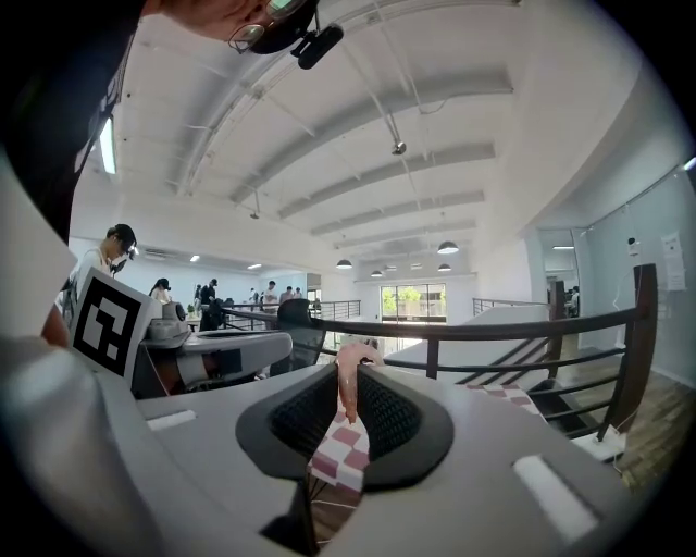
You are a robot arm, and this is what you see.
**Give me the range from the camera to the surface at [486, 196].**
305.3 centimeters

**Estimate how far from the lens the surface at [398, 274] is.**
614.1 centimeters

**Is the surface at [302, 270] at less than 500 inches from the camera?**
Yep

